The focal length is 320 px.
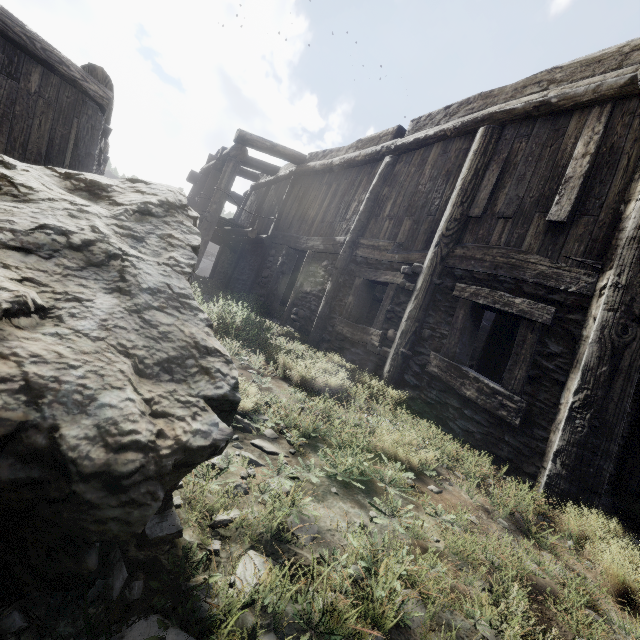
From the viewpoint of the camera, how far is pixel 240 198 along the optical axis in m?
16.8

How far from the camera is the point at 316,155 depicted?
1046cm

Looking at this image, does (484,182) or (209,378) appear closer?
(209,378)

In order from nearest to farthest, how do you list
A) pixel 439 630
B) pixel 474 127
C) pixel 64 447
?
1. pixel 64 447
2. pixel 439 630
3. pixel 474 127

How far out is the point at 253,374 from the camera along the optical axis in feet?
12.0

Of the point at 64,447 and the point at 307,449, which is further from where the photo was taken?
the point at 307,449

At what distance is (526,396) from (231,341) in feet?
12.4

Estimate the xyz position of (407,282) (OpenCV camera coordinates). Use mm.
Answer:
(1552, -665, 5676)

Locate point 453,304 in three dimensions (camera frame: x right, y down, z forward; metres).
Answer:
(2.04, -0.24, 4.89)

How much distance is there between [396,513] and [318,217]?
8.20 m

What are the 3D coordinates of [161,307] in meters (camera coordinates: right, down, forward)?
(-0.63, -0.05, 1.27)

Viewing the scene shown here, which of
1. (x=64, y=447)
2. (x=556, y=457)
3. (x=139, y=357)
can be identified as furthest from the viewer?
(x=556, y=457)

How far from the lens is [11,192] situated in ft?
4.94

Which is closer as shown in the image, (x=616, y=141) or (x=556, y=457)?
(x=556, y=457)

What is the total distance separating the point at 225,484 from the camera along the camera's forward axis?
1.76m

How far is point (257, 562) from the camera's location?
4.33 ft

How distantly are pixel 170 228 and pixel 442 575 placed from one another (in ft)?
7.68

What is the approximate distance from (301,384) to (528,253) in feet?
11.2

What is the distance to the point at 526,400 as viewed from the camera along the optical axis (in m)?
3.76

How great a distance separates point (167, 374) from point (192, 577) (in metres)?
0.79

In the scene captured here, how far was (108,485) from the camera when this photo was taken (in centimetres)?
73

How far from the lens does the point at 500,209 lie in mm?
4691

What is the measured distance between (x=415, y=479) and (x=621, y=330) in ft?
8.53
